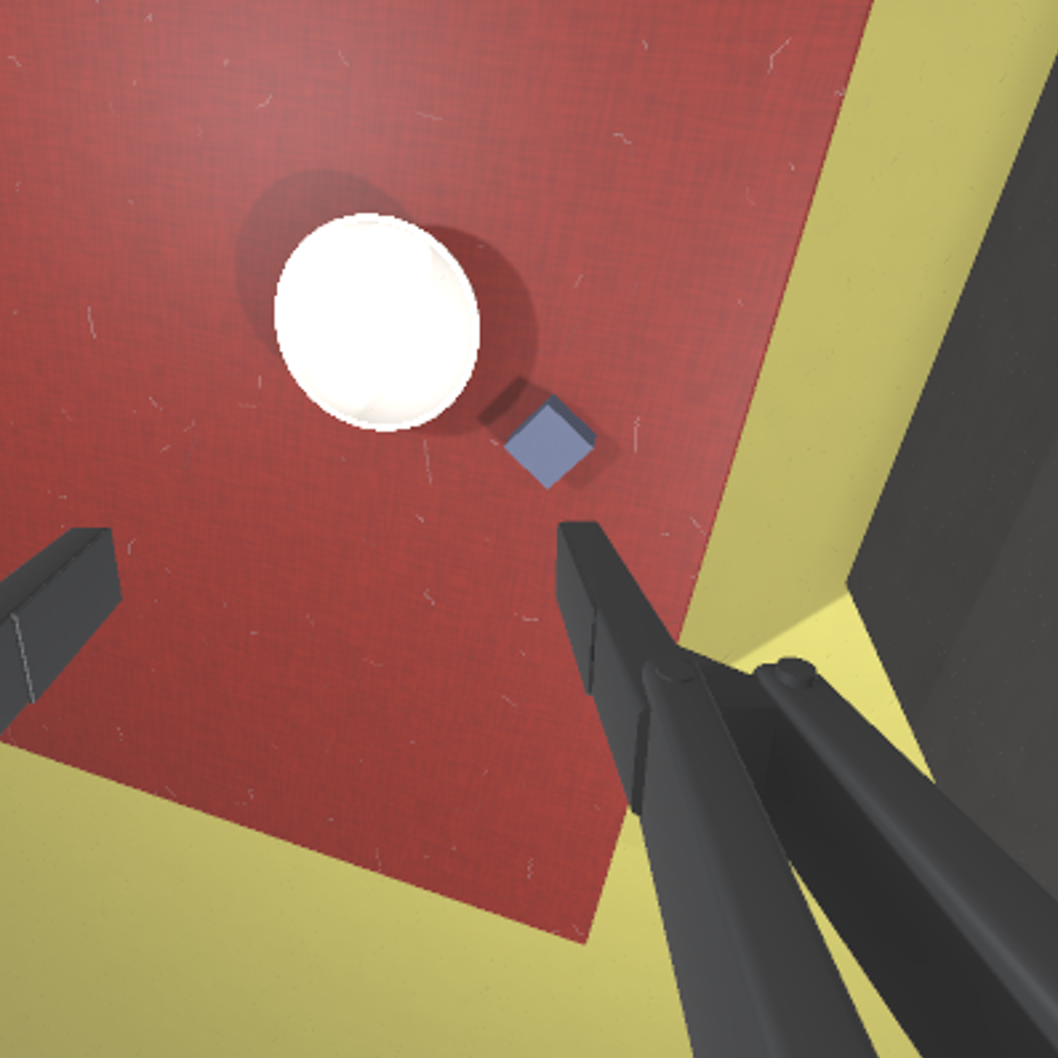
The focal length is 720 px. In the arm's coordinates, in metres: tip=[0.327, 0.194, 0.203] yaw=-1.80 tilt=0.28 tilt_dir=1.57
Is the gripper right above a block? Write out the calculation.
Block: at (550, 441)
Going straight down, the gripper lands at: (533, 322)
Offset right in the picture ≈ 0.013 m
Offset up in the picture ≈ -0.056 m
Picture right, in the arm's axes = (cos(yaw), sin(yaw)) = (cos(-1.80), sin(-1.80)) = (-0.227, -0.974)
Picture up, in the arm's axes = (-sin(yaw), cos(yaw)) = (0.974, -0.227)
Move = offset right × picture right + offset up × picture up = 0.013 × (-0.227, -0.974) + (-0.056) × (0.974, -0.227) = (-0.057, 0.000) m
Target = tip + move = (0.327, 0.194) + (-0.057, 0.000) = (0.270, 0.194) m
Length of the move = √((-0.057)² + 0.000²) = 0.057 m
Lined up (within 0.02 m)? 0.057 ≥ 0.02, so no
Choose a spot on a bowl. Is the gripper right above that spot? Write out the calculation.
Bowl: at (377, 321)
Going straight down, the gripper lands at: (533, 322)
Offset right in the picture ≈ -0.084 m
Offset up in the picture ≈ -0.002 m
Picture right, in the arm's axes = (cos(yaw), sin(yaw)) = (cos(-1.80), sin(-1.80)) = (-0.227, -0.974)
Picture up, in the arm's axes = (-sin(yaw), cos(yaw)) = (0.974, -0.227)
Move = offset right × picture right + offset up × picture up = -0.084 × (-0.227, -0.974) + (-0.002) × (0.974, -0.227) = (0.017, 0.082) m
Target = tip + move = (0.327, 0.194) + (0.017, 0.082) = (0.344, 0.276) m
Length of the move = √(0.017² + 0.082²) = 0.084 m
Lined up (within 0.02 m)? 0.084 ≥ 0.02, so no
